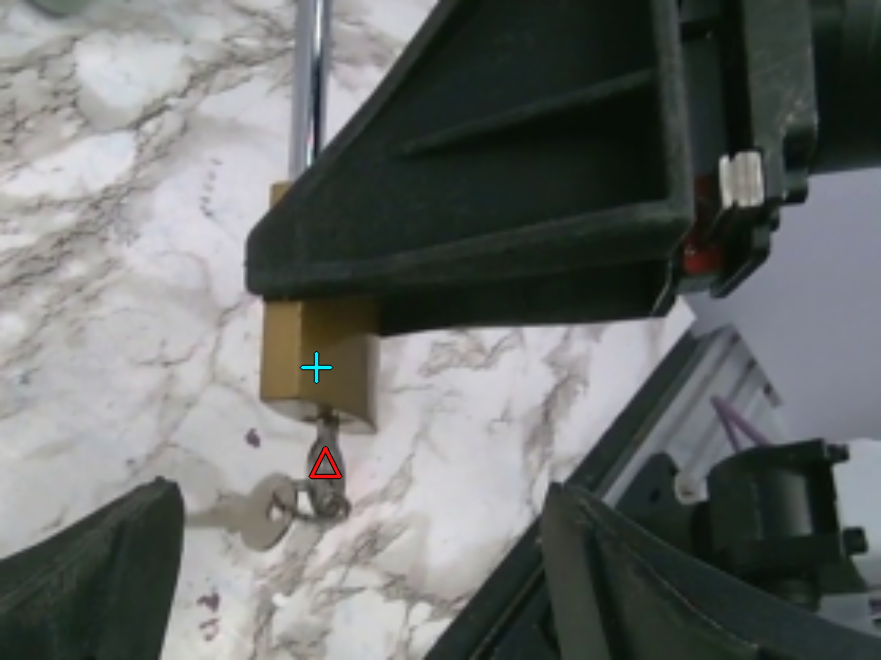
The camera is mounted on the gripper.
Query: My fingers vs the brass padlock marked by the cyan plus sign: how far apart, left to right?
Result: 9 mm to the left or so.
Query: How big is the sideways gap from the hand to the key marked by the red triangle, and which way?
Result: Should be 9 mm to the left.
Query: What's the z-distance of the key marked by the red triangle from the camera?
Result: Estimated at 164 mm.
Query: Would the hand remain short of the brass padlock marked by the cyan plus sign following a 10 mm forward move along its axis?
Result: yes
